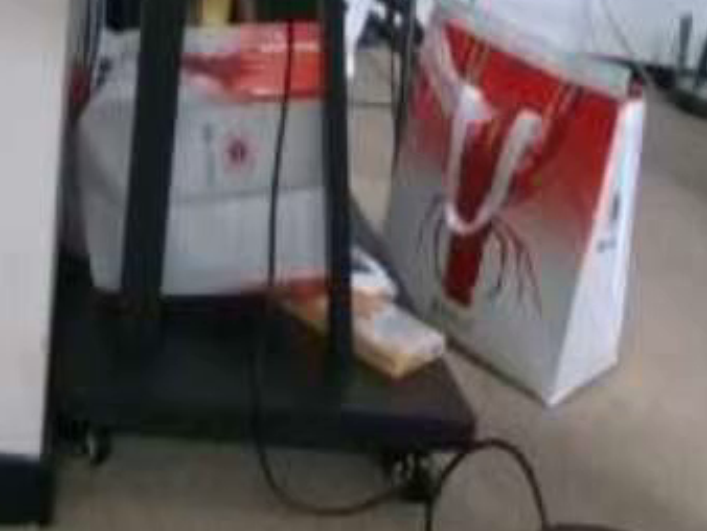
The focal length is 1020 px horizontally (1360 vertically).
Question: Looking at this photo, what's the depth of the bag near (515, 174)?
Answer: 1217 millimeters

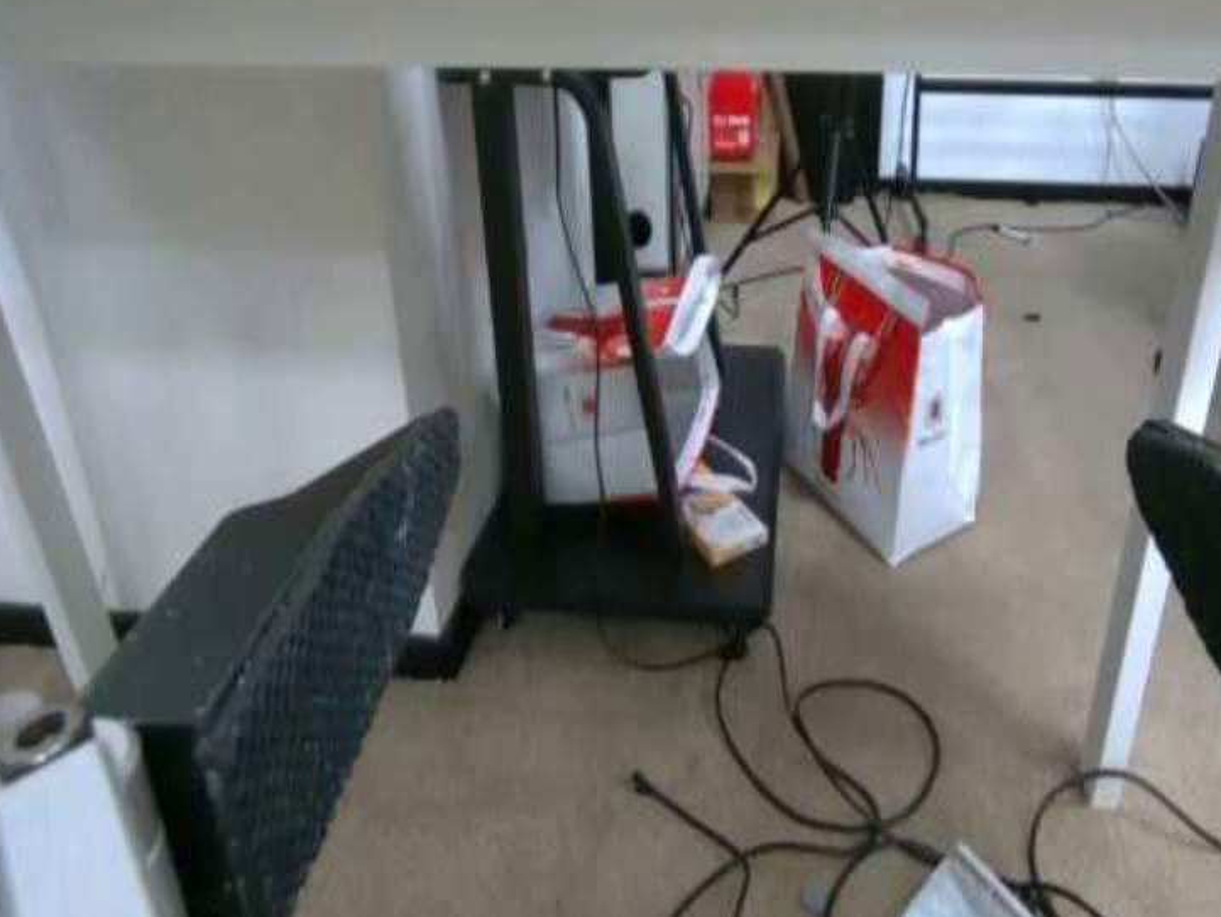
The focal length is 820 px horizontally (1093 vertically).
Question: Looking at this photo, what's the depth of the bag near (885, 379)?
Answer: 1167 millimeters

